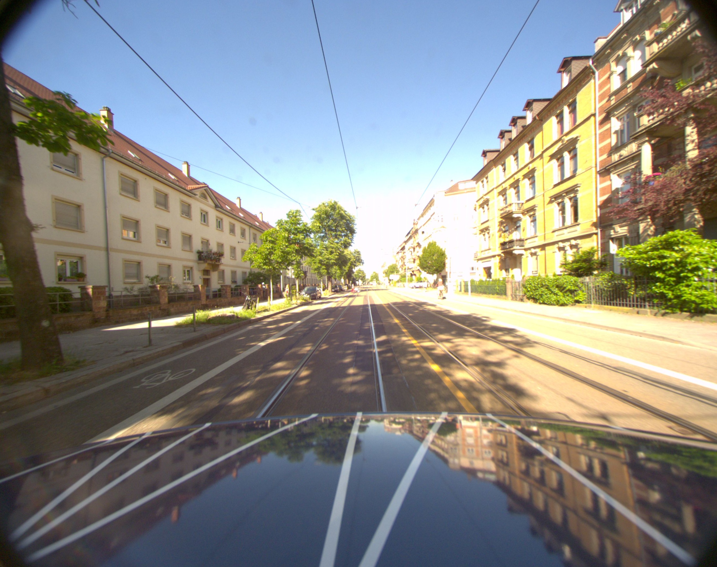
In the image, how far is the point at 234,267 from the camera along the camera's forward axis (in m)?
31.3

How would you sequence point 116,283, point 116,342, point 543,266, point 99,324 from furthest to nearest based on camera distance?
point 543,266 > point 116,283 > point 99,324 > point 116,342

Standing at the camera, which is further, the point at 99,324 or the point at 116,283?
the point at 116,283

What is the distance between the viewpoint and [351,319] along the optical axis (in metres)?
11.5

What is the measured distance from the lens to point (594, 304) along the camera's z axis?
10955 mm

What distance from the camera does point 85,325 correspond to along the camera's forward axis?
9132mm

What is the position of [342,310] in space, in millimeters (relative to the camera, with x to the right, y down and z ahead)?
(-1133, 1506, 15905)

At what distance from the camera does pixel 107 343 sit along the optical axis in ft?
25.0

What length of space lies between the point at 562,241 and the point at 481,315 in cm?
1429

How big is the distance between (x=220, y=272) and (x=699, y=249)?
33.2 meters

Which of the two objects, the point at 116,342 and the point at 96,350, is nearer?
the point at 96,350

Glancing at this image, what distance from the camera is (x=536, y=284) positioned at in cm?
1411

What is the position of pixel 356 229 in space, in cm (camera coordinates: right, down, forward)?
(-50, -929, 4131)

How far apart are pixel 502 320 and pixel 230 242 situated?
3019 centimetres

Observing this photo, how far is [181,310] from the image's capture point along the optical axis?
13.9 m

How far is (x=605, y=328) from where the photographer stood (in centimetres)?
765

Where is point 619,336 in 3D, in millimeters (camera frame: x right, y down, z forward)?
(7179, 1397, 6972)

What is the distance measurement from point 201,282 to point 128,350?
66.5 ft

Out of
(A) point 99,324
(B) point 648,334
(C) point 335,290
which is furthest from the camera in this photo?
(C) point 335,290

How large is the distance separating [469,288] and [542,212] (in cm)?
913

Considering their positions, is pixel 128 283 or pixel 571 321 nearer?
pixel 571 321

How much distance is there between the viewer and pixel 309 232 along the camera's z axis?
2265cm

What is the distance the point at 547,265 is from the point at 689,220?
1132 centimetres
